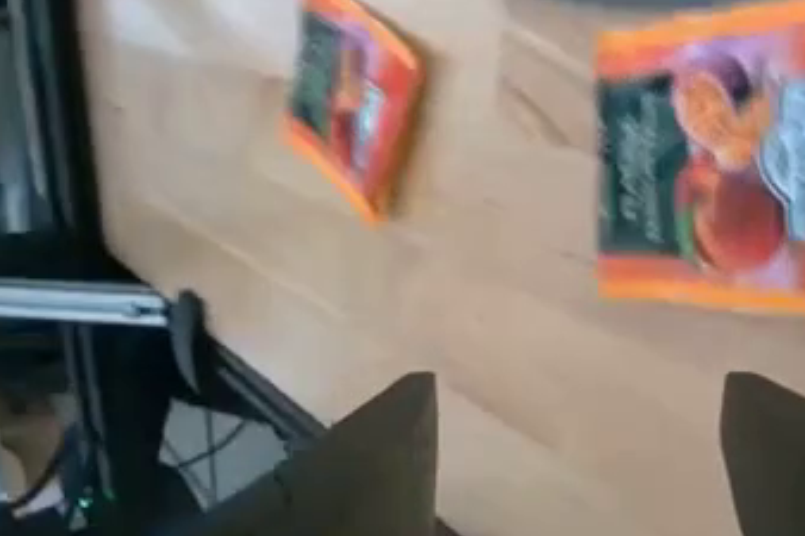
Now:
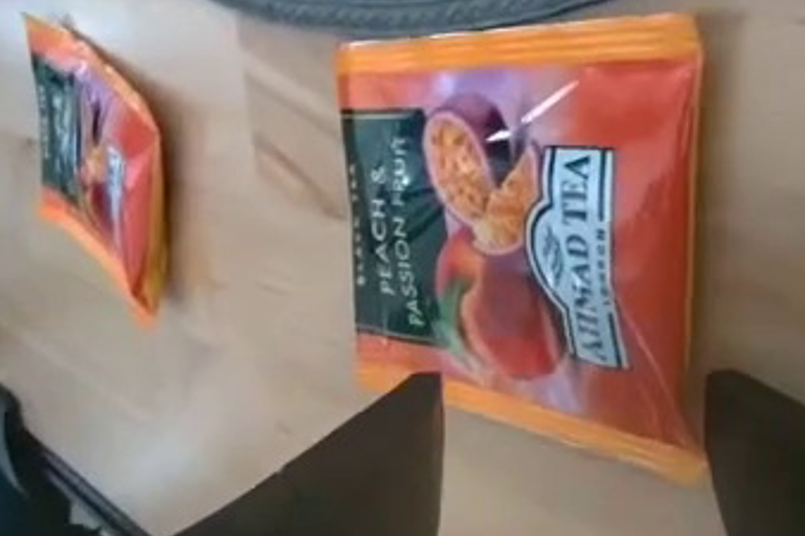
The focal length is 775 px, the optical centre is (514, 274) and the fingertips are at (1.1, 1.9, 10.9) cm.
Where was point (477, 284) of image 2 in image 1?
[712, 197]
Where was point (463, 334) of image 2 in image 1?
[696, 240]
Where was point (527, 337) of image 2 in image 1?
[752, 234]
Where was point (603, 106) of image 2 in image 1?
out of view
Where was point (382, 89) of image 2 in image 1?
[640, 55]
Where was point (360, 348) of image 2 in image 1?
[600, 262]
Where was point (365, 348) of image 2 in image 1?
[604, 263]
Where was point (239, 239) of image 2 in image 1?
[468, 161]
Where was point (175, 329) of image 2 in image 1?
[389, 236]
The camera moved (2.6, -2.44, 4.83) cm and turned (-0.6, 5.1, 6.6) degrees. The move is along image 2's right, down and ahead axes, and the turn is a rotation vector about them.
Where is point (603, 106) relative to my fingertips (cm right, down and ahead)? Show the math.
In image 1: out of view, so can't triangulate
Depth by eye ≈ 10.0 cm
Right of the camera = (x - centre x) * depth / focal length = (603 - 514) * 10.0 / 775 = 1.1 cm
Down from the camera = (y - centre y) * depth / focal length = (106 - 274) * 10.0 / 775 = -2.2 cm
From the fingertips = (right, down, depth) - fingertips = (1.1, -2.2, 10.0) - (1.1, 1.9, 10.9) = (0.0, -4.1, -0.9) cm
Would the fingertips close on that exact spot? no
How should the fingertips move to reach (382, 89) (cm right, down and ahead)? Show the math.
In image 1: (640, 55)
Lens distortion: small
Without the rotation = (640, 55) rotated by (0.6, -5.1, -6.6) degrees = (544, 39)
Disparity in x = 544 - 382 = 162 px
Pixels from centre = 544 - 514 = 30 px
Depth = (focal length * move right - pixels from centre * move ahead) / disparity = (775 * 2.6 - 30 * 4.83) / 162 = (2015 - 144.9) / 162 = 1870.1 / 162 = 11.5 cm
Right of the camera = (x - centre x) * depth / focal length = (382 - 514) * 11.5 / 775 = -2.0 cm
Down from the camera = (y - centre y) * depth / focal length = (89 - 274) * 11.5 / 775 = -2.7 cm
From the fingertips = (right, down, depth) - fingertips = (-2.0, -2.7, 11.5) - (1.1, 1.9, 10.9) = (-3.1, -4.6, 0.6) cm
Would the fingertips close on that exact spot? no
